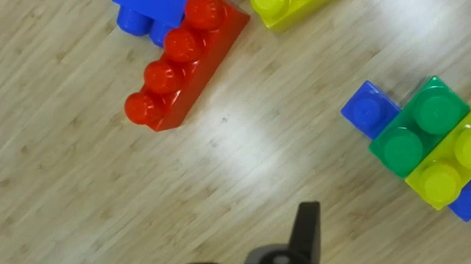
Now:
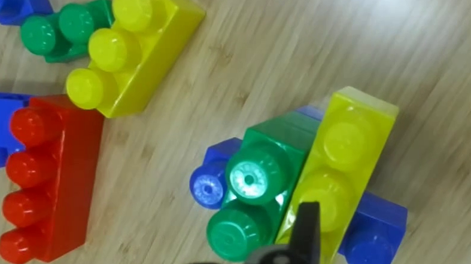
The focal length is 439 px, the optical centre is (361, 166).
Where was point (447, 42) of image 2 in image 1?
out of view
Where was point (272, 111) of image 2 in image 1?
[393, 72]
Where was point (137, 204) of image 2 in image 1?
[243, 109]
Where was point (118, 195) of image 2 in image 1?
[228, 95]
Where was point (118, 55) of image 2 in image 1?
out of view
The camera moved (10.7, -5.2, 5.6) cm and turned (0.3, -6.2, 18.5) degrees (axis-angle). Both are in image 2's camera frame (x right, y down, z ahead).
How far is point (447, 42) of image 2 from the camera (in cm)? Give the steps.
Match in image 1: out of view, so can't triangulate
Estimated depth: about 29.4 cm
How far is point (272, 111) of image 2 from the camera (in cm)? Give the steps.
Match in image 1: (393, 72)
Lens distortion: small
Without the rotation = (393, 72) rotated by (-0.3, 6.2, -18.5) degrees = (409, 60)
Disparity in x = 409 - 272 = 137 px
Pixels from centre = 409 - 361 = 48 px
Depth = (focal length * move right - pixels from centre * move ahead) / disparity = (439 * 10.7 - 48 * 5.6) / 137 = (4697.3 - 268.8) / 137 = 4428.5 / 137 = 32.3 cm
